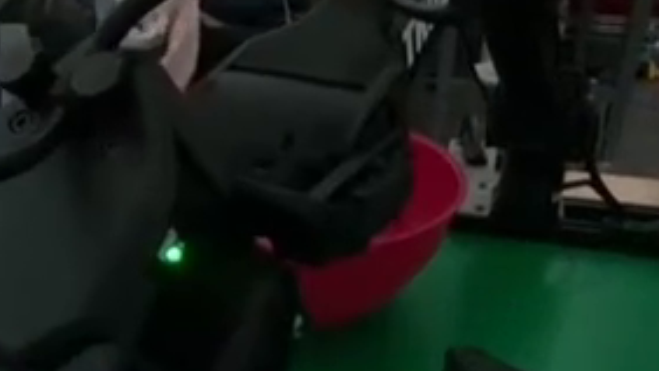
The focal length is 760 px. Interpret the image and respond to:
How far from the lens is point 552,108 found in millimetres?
645

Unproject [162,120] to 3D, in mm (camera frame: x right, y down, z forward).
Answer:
(-41, -16, 182)

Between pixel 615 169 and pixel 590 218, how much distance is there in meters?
2.319

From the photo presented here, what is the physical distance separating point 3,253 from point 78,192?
0.022 m

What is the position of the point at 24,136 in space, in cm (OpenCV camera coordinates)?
(-7.4, -1.2, 17.7)

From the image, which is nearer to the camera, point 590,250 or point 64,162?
point 64,162

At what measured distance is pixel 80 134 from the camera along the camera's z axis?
17.8 cm

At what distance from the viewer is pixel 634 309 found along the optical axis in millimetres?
632

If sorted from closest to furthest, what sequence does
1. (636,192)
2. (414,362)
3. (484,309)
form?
(414,362), (484,309), (636,192)

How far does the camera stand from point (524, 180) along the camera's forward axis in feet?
2.373

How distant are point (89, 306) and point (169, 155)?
0.043 metres

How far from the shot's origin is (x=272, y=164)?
0.243 m

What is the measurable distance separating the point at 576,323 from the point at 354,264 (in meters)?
0.221

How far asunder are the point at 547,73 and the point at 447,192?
11.1cm

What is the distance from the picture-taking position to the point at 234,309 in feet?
0.709

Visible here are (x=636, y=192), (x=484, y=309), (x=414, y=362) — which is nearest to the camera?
(x=414, y=362)

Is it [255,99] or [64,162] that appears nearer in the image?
[64,162]

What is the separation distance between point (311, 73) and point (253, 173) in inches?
2.22

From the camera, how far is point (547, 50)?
1.806ft

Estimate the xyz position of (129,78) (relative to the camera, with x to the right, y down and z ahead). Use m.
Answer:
(-0.049, -0.026, 0.183)

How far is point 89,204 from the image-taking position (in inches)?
6.61

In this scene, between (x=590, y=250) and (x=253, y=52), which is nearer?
(x=253, y=52)

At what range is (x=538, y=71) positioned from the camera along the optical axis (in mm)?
583
